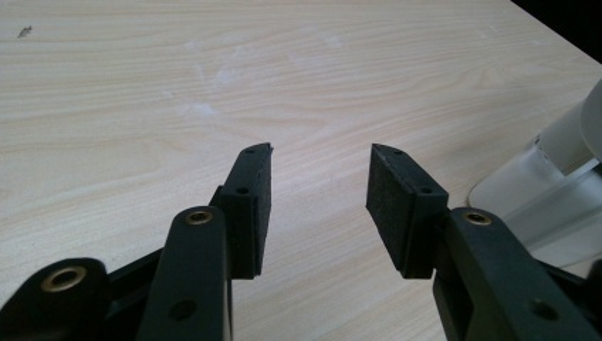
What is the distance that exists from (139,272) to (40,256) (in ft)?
0.398

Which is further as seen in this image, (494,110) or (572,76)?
(572,76)

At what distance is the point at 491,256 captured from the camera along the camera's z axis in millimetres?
61

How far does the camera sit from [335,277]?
17.5 cm

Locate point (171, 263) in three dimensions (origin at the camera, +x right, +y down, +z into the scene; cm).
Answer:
(-2.5, 1.8, 6.0)

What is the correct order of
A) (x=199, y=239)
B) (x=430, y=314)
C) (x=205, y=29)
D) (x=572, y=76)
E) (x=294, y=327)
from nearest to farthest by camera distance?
(x=199, y=239) → (x=294, y=327) → (x=430, y=314) → (x=205, y=29) → (x=572, y=76)

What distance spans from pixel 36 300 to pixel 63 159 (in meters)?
0.157

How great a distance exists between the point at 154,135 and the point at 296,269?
126mm

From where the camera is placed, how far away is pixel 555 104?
1.174ft

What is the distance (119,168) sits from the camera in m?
0.183

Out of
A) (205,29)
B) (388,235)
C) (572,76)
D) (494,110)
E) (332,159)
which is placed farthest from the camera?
(572,76)

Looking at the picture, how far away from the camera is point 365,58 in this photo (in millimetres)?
316

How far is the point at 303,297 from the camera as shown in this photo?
0.165 m

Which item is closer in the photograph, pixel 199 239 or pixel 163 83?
pixel 199 239

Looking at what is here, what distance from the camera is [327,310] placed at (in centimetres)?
16.4

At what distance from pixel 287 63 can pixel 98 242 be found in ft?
0.672

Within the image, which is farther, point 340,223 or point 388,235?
point 340,223

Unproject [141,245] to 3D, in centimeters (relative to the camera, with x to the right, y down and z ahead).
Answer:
(-8.4, 3.9, 16.1)

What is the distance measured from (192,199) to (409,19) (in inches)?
14.48

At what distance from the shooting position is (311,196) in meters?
0.204

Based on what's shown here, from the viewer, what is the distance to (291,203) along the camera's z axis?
0.197m

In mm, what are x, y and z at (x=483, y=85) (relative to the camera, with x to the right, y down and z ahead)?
(204, -95, 343)

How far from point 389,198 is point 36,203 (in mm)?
179
